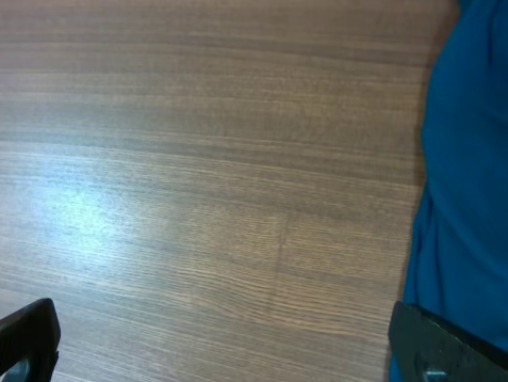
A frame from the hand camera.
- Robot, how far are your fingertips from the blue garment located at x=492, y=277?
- about 263 mm
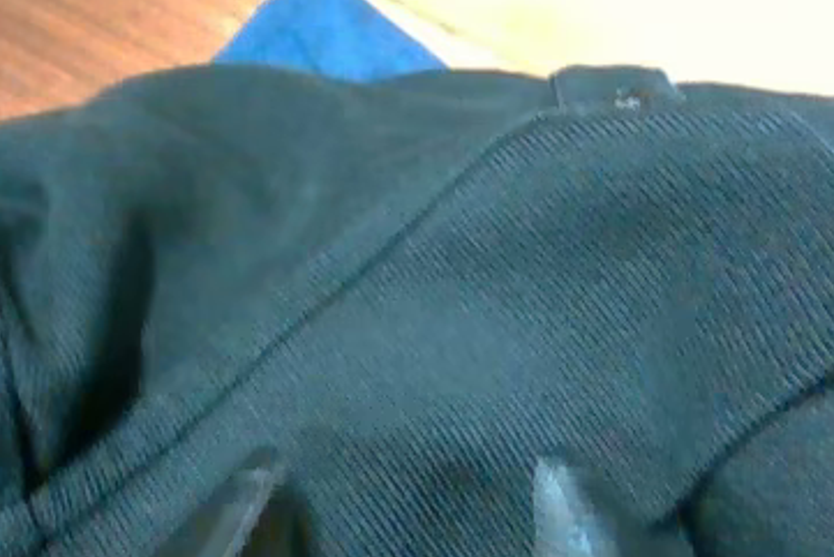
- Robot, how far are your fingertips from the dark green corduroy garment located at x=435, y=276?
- about 29 mm
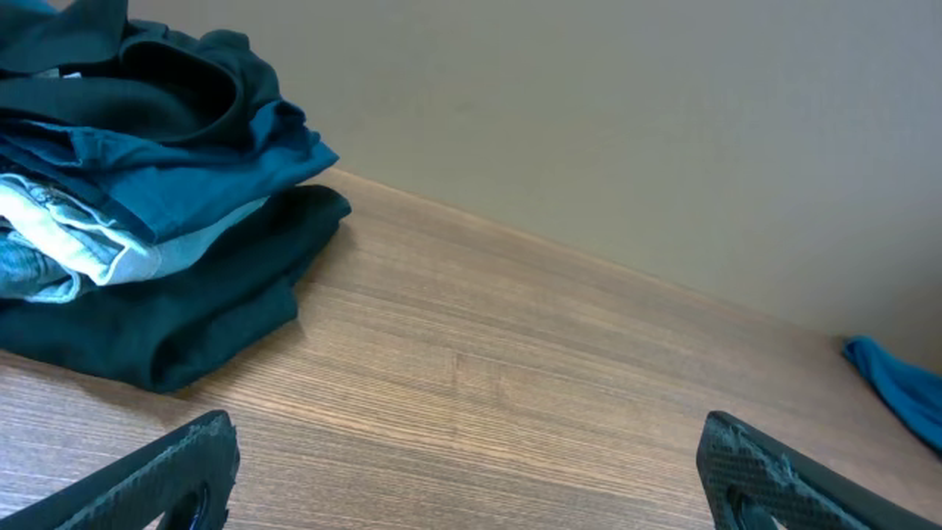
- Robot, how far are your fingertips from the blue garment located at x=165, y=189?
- about 247 mm
